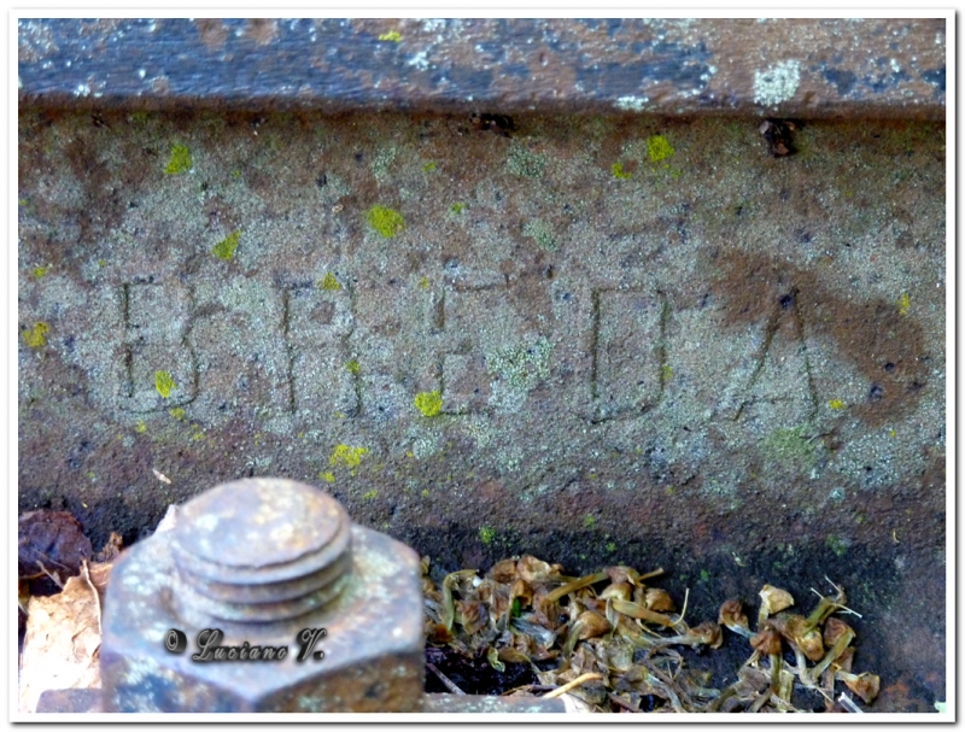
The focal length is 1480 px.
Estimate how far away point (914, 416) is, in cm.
25.7
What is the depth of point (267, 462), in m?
0.263
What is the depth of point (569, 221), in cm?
24.1
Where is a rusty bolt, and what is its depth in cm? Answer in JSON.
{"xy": [267, 608], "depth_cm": 17.0}
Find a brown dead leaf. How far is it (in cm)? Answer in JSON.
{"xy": [60, 643], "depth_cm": 24.3}
